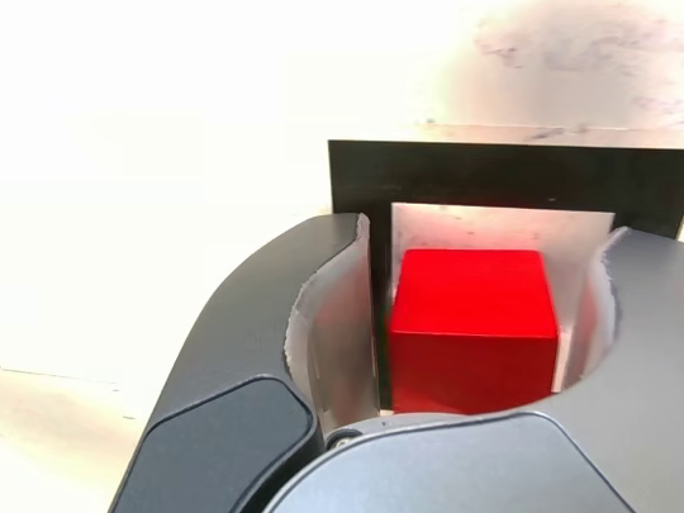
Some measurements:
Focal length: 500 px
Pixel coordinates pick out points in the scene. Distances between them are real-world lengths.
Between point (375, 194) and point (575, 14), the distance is 0.067m.
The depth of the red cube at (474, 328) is 0.116m.
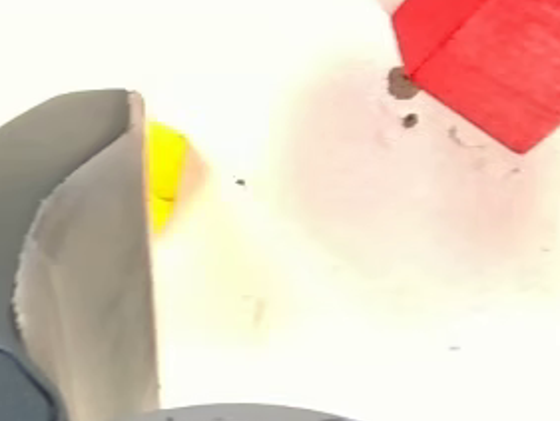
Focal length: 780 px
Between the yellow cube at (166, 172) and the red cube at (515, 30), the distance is 0.111m.
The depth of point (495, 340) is 0.321m.
